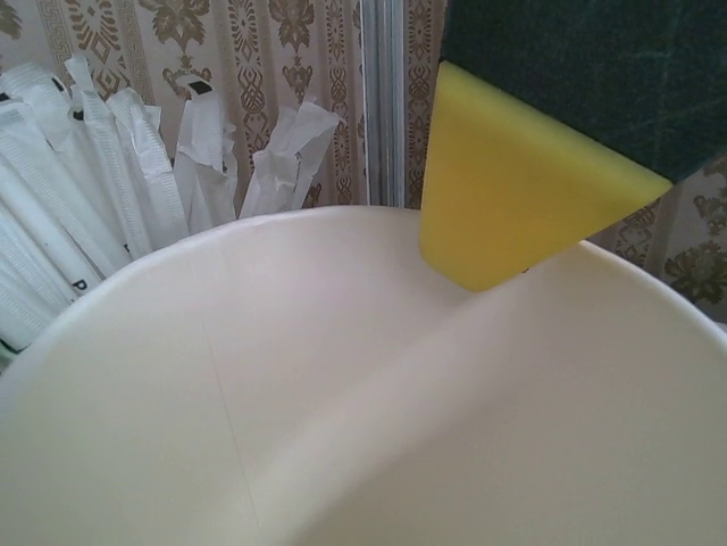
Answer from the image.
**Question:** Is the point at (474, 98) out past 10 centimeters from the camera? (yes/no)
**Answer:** No.

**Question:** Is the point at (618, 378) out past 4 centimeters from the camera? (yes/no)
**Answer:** Yes.

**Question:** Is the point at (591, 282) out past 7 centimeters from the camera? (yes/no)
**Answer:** Yes.

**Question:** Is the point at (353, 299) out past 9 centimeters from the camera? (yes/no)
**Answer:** Yes.

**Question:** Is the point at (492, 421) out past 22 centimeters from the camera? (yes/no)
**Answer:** No.

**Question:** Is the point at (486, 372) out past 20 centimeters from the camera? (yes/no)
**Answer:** No.

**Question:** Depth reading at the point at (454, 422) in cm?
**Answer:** 11.3 centimeters.

